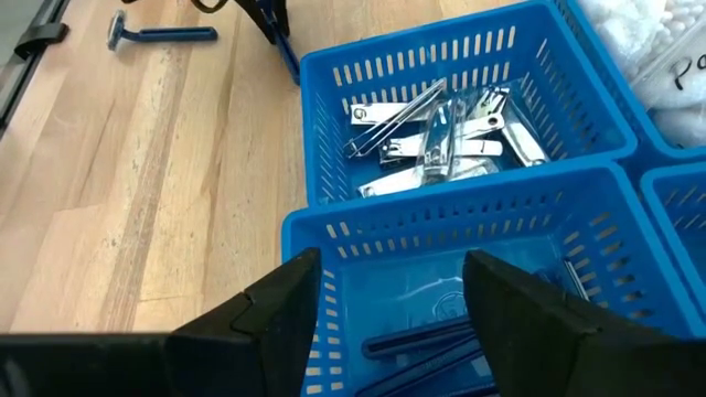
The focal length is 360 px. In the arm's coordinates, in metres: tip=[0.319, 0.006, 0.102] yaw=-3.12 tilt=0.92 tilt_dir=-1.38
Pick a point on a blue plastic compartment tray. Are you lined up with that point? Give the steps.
Blue plastic compartment tray: at (511, 43)
Going straight down, the gripper lands at: (412, 324)
Error right in the image ~ 0.078 m
Error up in the image ~ 0.159 m
Image right, in the arm's axes = (cos(yaw), sin(yaw)) = (cos(-3.12), sin(-3.12)) = (-1.000, -0.022)
Image up, in the arm's axes = (-sin(yaw), cos(yaw)) = (0.022, -1.000)
Move = error right * image right + error up * image up = 0.078 * (-1.000, -0.022) + 0.159 * (0.022, -1.000) = (-0.075, -0.161) m
Target = tip + move = (0.319, 0.006) + (-0.075, -0.161) = (0.244, -0.155) m
Length of the move = sqrt((-0.075)**2 + (-0.161)**2) = 0.178 m
Lined up (within 0.02 m)? 0.178 >= 0.02, so no
